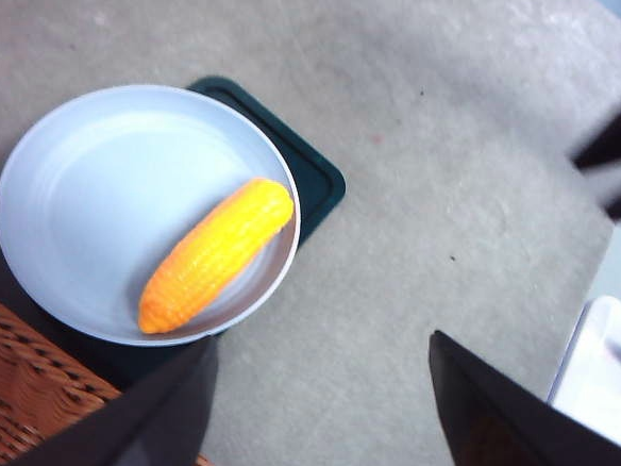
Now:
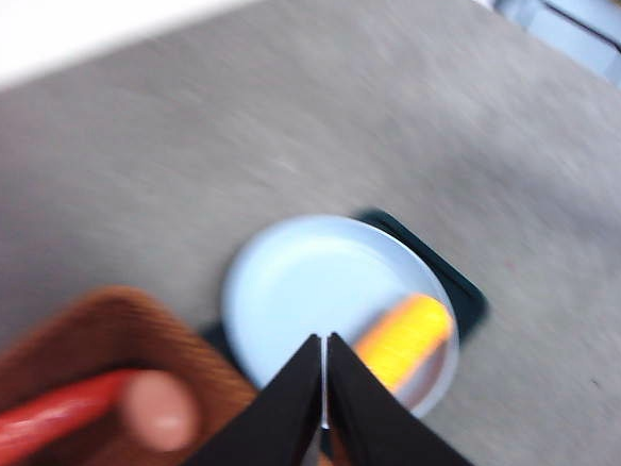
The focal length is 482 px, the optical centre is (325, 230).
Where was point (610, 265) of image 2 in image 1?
[483, 135]
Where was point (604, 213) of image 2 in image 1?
[483, 78]
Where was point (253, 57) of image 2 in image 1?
out of view
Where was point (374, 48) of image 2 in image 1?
out of view
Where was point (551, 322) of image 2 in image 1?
[413, 199]
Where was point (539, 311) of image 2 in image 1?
[402, 188]
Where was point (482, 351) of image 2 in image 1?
[335, 235]
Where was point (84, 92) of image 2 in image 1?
out of view
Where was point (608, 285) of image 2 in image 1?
[478, 157]
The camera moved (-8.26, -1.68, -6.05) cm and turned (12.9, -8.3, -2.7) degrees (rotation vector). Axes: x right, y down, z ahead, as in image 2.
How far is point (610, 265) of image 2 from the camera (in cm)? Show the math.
In image 1: (483, 135)
Lens distortion: small
Corrected for the turn = (483, 135) rotated by (-12.9, 8.3, 2.7) degrees = (563, 252)
Parallax in x = 563 − 610 = -47 px
Pixels from centre = 563 − 325 = 238 px
Depth = (focal length × move right − pixels from centre × move ahead) ÷ parallax = (482 × (-8.26) − 238 × (-6.05)) ÷ (-47) = (-3981.32 − (-1439.9)) ÷ (-47) = -2541.42 ÷ (-47) = 54.1 cm
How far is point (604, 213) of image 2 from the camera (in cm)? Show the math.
In image 1: (483, 78)
Lens distortion: small
Corrected for the turn = (483, 78) rotated by (-12.9, 8.3, 2.7) degrees = (561, 195)
Parallax in x = 561 − 604 = -43 px
Pixels from centre = 561 − 325 = 236 px
Depth = (focal length × move right − pixels from centre × move ahead) ÷ parallax = (482 × (-8.26) − 236 × (-6.05)) ÷ (-43) = (-3981.32 − (-1427.8)) ÷ (-43) = -2553.52 ÷ (-43) = 59.4 cm
